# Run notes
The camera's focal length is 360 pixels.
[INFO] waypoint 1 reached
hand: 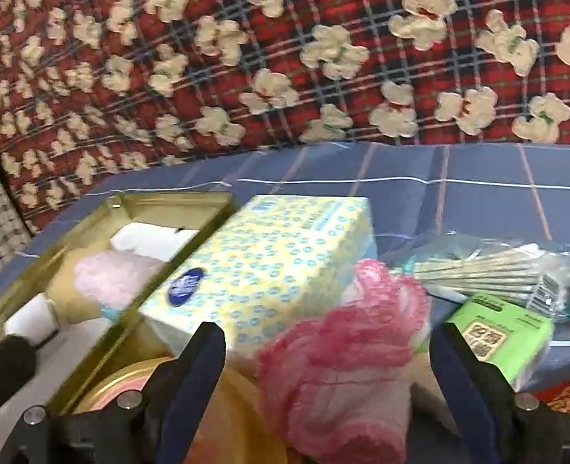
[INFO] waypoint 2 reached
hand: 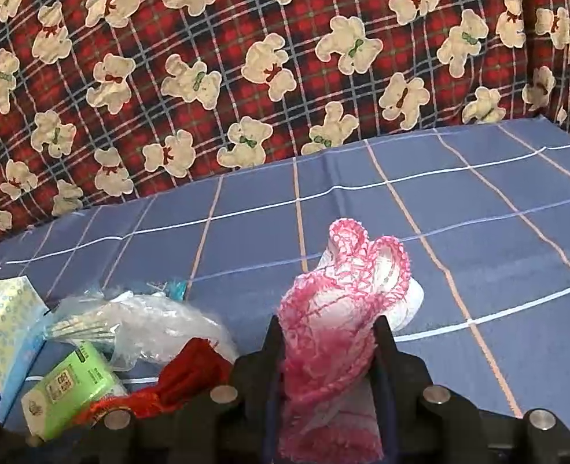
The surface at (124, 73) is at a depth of 35.6 cm.
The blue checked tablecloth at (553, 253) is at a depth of 19.5 cm.
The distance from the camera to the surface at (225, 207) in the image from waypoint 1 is 26.7 cm.
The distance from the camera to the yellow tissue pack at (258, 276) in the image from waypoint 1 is 18.1 cm.
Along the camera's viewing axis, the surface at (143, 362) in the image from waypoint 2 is 20.4 cm out.
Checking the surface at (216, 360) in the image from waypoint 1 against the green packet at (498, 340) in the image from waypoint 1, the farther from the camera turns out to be the green packet at (498, 340) in the image from waypoint 1.
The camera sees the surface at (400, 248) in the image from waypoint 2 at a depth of 14.3 cm.
